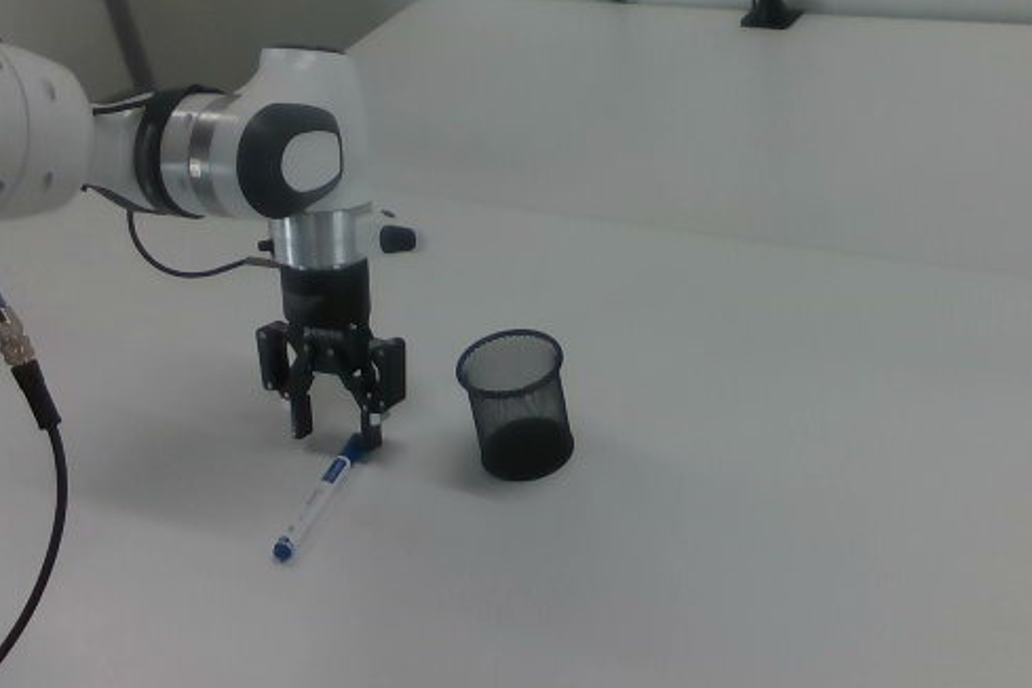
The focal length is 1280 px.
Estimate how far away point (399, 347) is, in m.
1.107
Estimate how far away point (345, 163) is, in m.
1.055
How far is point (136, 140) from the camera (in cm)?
98.2
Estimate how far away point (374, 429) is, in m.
1.124
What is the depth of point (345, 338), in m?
1.106
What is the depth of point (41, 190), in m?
0.761
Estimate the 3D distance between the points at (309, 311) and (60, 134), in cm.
35.0
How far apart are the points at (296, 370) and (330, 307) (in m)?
0.084
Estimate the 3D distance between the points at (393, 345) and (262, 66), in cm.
25.7
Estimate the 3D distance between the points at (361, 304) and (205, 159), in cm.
20.5
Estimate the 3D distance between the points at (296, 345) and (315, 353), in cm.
2.1
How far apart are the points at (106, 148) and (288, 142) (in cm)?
13.7
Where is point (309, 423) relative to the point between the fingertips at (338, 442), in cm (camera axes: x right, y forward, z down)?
-3.0, 1.6, -1.5
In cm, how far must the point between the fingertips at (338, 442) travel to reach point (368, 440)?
4.4
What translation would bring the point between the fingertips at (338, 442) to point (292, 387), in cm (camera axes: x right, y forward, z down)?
-3.9, -1.0, -5.0
